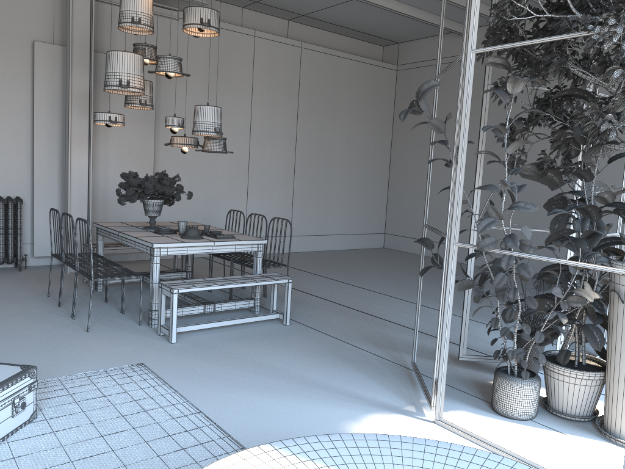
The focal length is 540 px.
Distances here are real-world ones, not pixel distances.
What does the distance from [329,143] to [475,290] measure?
7272 mm

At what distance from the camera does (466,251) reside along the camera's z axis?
33.2ft

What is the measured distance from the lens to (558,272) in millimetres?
3499

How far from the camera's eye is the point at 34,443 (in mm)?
2846

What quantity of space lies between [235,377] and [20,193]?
5039 mm

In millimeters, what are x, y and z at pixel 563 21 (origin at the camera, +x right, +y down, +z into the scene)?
(1403, -1191, 3030)

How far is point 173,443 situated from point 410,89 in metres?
9.56

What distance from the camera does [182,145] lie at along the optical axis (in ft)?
20.9

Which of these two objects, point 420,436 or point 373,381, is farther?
point 373,381

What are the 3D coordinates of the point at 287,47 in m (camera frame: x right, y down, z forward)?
(-0.44, -3.34, 9.65)

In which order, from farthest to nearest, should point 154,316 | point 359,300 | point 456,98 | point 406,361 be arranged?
point 456,98
point 359,300
point 154,316
point 406,361

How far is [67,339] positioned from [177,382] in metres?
1.35

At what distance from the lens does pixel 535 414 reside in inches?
138

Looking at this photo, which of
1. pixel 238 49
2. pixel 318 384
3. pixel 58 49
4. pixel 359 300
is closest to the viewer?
pixel 318 384

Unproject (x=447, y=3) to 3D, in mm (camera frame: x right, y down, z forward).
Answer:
(2032, -3473, 8137)

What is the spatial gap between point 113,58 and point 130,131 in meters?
2.57

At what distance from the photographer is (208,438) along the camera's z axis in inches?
119

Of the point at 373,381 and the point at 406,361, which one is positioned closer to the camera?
the point at 373,381

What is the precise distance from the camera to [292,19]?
1004cm

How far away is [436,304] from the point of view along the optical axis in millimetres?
6656

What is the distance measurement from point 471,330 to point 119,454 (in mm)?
3841

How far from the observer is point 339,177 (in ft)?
35.4
